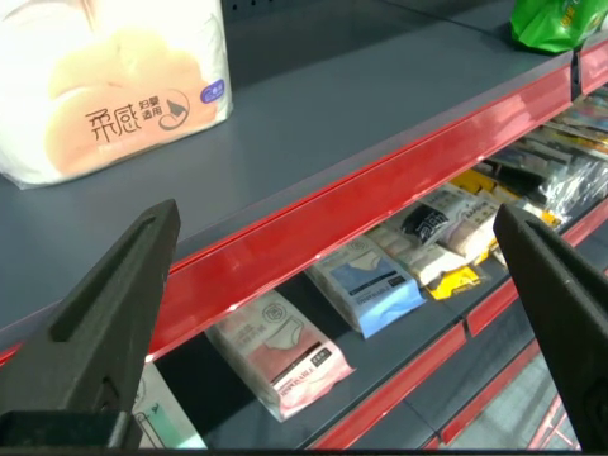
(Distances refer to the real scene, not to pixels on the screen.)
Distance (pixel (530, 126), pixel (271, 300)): 43 centimeters
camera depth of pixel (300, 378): 56 centimeters
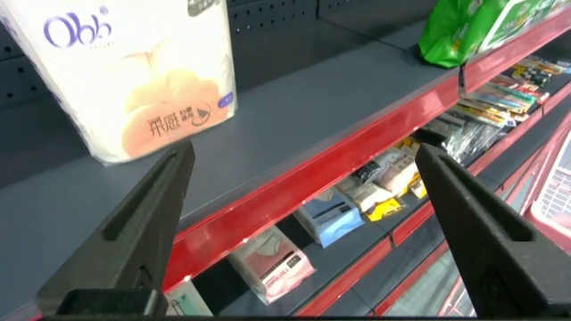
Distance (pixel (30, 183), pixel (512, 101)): 129 centimeters
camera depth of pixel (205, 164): 29 centimeters
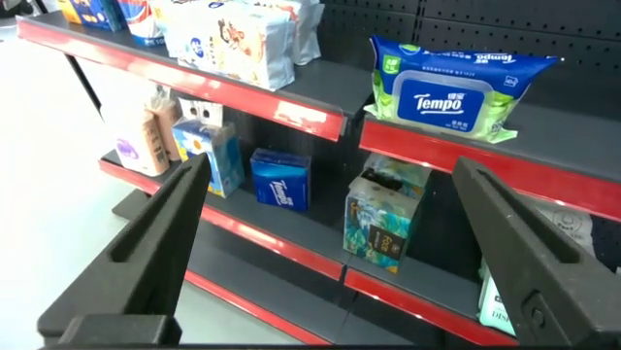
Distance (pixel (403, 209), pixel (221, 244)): 92 centimeters
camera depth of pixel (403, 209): 61 centimeters
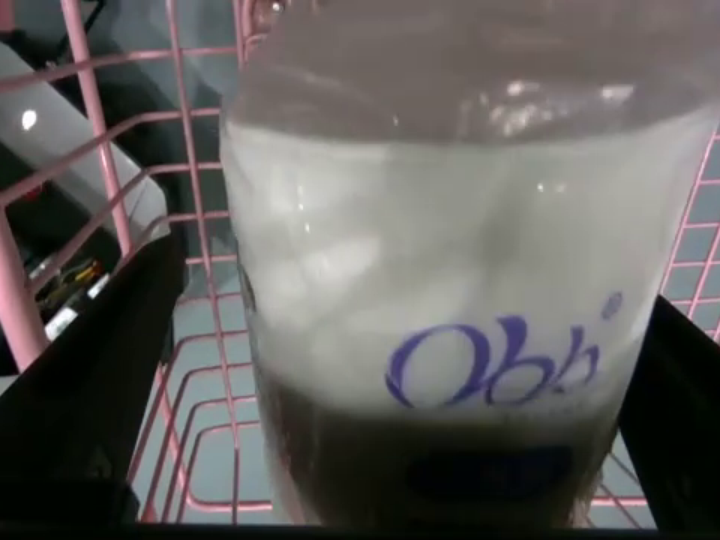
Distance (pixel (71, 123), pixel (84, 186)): 8 centimeters
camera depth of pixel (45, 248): 64 centimeters
